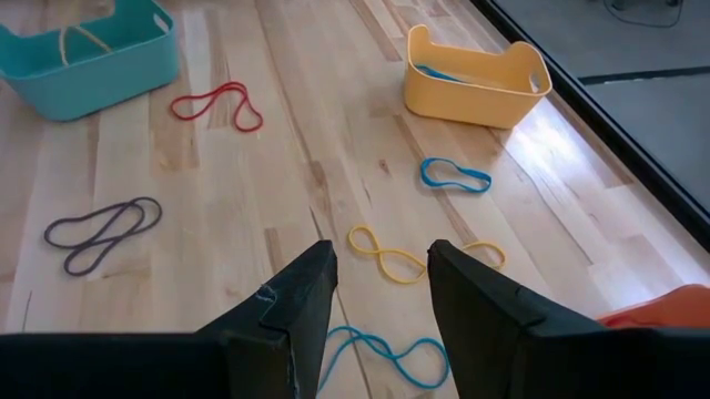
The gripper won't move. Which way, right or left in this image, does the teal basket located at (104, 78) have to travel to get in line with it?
Right
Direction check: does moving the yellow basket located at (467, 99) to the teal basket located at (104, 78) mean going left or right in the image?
Left
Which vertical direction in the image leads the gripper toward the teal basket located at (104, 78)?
Up
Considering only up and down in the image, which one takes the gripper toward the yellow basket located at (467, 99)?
Up
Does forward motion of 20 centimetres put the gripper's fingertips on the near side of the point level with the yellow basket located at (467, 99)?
Yes
